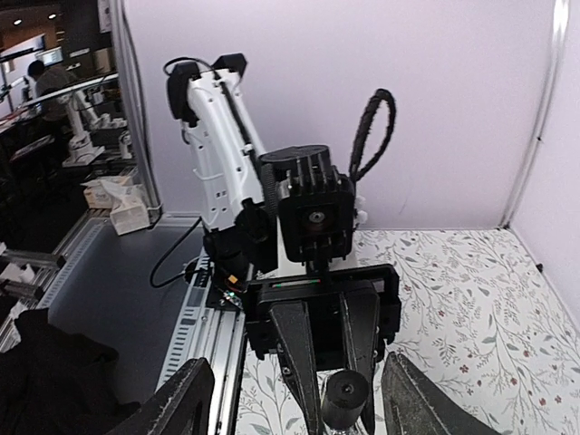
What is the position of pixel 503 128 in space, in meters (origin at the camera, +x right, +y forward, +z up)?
(0.542, 0.639, 0.224)

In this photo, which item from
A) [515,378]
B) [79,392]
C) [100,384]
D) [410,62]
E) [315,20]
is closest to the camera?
[79,392]

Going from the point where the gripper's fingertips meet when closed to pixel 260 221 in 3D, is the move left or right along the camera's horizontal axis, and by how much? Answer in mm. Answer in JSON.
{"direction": "left", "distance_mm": 31}

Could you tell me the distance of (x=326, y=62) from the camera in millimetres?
592

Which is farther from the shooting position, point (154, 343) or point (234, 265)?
point (234, 265)

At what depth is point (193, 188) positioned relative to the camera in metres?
0.77

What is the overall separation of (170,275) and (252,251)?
15.87 inches

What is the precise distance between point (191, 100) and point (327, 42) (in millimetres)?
365

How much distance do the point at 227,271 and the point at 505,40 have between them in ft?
2.64

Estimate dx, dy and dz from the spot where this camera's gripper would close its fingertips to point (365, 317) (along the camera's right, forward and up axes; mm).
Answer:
(38, 61, -1)

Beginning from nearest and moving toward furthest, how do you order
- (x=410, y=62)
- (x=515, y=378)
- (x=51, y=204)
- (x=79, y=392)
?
1. (x=79, y=392)
2. (x=515, y=378)
3. (x=410, y=62)
4. (x=51, y=204)

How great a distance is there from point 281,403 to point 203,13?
0.73 metres

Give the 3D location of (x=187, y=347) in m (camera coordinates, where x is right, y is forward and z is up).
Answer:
(-0.181, 0.485, -0.229)

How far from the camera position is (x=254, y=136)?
13.10 inches

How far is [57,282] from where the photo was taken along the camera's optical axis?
589mm

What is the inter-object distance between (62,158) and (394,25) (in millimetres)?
3240

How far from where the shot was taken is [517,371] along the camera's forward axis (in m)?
0.41

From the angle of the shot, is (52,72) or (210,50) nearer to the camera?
(210,50)

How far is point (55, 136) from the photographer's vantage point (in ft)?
7.80

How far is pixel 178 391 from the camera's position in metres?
0.07

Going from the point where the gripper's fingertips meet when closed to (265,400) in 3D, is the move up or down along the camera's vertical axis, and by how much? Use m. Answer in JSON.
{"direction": "down", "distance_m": 0.229}

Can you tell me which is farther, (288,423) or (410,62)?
(410,62)

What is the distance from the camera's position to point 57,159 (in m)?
2.52

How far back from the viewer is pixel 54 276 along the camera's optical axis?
60.3 centimetres

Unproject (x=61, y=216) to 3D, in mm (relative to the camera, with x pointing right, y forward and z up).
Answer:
(-2017, 2192, -2)

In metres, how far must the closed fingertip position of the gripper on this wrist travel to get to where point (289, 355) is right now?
0.05

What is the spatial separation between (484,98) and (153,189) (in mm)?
868
